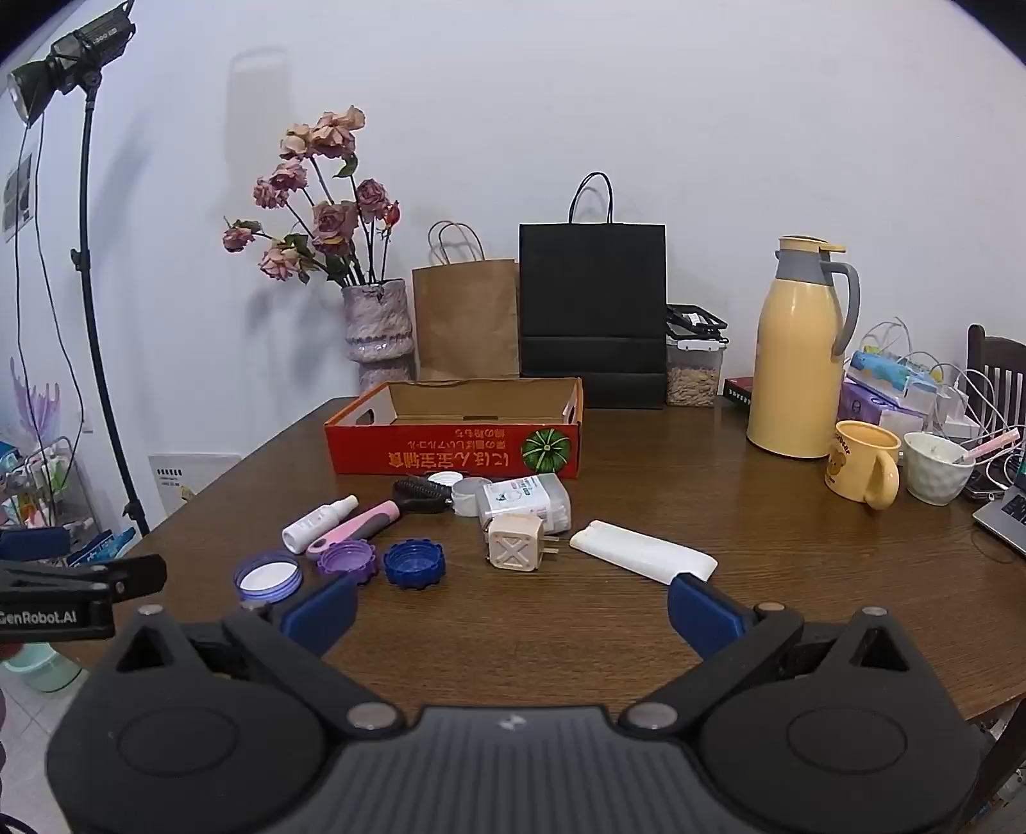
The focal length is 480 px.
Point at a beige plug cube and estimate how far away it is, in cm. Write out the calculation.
Position in the image: (515, 543)
Edges: (511, 569), (514, 512)
Size in the image = √((514 − 511)² + (569 − 512)²) = 57 px
Physical size ≈ 5.0 cm
Distance = focal length × physical size / size in the image = 480 × 5.0 / 57 = 42.1 cm
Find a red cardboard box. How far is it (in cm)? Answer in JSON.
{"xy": [449, 450], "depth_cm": 57.4}
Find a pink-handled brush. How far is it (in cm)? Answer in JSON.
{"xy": [360, 523], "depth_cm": 45.4}
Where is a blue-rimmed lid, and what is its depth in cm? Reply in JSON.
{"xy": [268, 576], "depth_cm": 39.6}
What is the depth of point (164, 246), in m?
0.91
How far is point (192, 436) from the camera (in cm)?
113.0
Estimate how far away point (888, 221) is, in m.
0.69
